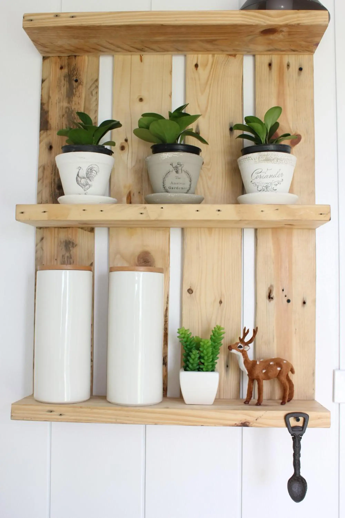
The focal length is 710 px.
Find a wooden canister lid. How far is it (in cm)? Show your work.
Location: (64, 267)
Edges: (37, 267), (91, 268)
Apparent span = sqrt((91 - 37)^2 + (268 - 267)^2) = 54 px
Actual span: about 10.1 cm
Distance = focal length * actual span / apparent span = 710 * 10.1 / 54 = 132.8 cm
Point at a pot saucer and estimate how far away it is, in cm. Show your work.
Location: (268, 198)
Edges: (237, 198), (298, 198)
Apparent span = 298 - 237 = 61 px
Actual span: about 11.1 cm
Distance = focal length * actual span / apparent span = 710 * 11.1 / 61 = 129.2 cm
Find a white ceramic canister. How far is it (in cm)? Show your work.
Location: (62, 334)
Edges: (61, 402), (64, 265)
Apparent span = sqrt((64 - 61)^2 + (402 - 265)^2) = 137 px
Actual span: about 25.3 cm
Distance = focal length * actual span / apparent span = 710 * 25.3 / 137 = 131.1 cm
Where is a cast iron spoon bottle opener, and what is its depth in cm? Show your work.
Location: (296, 477)
Edges: (296, 412), (297, 502)
Apparent span = sqrt((297 - 296)^2 + (502 - 412)^2) = 90 px
Actual span: about 16.6 cm
Distance = focal length * actual span / apparent span = 710 * 16.6 / 90 = 131.0 cm
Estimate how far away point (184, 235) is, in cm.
141.1
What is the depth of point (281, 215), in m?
1.272
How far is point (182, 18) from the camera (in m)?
1.318
